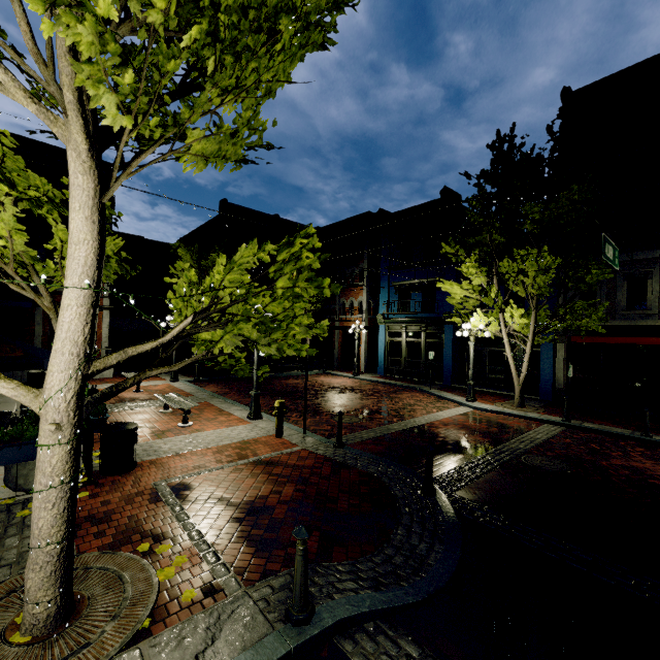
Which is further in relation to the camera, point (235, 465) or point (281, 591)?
point (235, 465)

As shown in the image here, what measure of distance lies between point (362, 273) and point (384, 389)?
422 inches

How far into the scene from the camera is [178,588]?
361 cm

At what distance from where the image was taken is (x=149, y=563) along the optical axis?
3.91 metres

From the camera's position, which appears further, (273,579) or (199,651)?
(273,579)

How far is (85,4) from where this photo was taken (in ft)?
5.50

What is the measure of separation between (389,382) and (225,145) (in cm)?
1743

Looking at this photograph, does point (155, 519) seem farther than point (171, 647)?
Yes

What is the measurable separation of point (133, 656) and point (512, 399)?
53.0 feet

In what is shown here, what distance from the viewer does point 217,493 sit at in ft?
18.6

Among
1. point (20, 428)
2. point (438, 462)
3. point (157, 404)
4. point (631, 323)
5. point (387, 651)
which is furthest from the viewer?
point (631, 323)

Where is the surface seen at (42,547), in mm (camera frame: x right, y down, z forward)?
(-2521, 1905, 2896)

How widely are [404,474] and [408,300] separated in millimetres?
16212

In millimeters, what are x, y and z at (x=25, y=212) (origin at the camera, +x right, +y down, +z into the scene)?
(-16175, -6213, 17516)

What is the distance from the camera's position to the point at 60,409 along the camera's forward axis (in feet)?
9.25

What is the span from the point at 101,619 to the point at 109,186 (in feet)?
13.1

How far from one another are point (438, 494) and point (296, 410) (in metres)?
7.05

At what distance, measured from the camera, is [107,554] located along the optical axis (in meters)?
4.04

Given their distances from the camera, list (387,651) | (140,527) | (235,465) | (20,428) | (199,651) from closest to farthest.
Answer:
(199,651) < (387,651) < (140,527) < (20,428) < (235,465)

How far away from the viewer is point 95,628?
305cm

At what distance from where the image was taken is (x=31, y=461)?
5355mm

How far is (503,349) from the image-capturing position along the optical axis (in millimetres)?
18000

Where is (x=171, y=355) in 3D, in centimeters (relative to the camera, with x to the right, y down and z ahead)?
(-1185, 189, 2470)
